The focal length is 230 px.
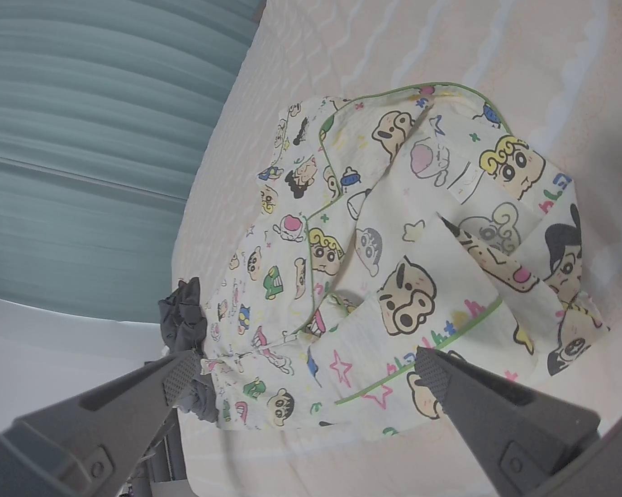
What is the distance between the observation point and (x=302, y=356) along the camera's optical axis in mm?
243

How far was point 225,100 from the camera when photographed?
1.290 meters

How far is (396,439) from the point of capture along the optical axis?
14.8 centimetres

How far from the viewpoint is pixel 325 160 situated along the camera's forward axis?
0.241 m

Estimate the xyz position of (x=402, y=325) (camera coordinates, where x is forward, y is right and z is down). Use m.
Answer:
(0.140, 0.058, 0.049)

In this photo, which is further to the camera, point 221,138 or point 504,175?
point 221,138

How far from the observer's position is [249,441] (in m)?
0.320

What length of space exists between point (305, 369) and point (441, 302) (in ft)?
0.575

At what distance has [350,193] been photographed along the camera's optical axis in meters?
0.216

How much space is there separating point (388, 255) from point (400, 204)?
0.043 metres

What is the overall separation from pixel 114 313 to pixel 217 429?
2.369 metres

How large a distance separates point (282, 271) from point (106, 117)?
5.385ft

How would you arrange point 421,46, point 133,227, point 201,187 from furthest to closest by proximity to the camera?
point 133,227
point 201,187
point 421,46

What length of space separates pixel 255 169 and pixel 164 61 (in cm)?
129.5

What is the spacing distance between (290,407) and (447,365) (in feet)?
0.763

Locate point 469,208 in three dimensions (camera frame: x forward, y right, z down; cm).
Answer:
(14.1, 10.8, -2.6)

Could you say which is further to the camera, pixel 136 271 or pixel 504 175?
pixel 136 271

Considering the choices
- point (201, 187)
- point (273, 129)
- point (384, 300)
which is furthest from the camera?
point (201, 187)

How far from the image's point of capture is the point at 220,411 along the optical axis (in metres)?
0.407

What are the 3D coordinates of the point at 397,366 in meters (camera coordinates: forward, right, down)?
(0.143, 0.058, 0.078)

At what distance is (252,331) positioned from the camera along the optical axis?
354 millimetres

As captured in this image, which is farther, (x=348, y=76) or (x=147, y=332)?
(x=147, y=332)

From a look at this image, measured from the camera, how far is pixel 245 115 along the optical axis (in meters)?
0.626
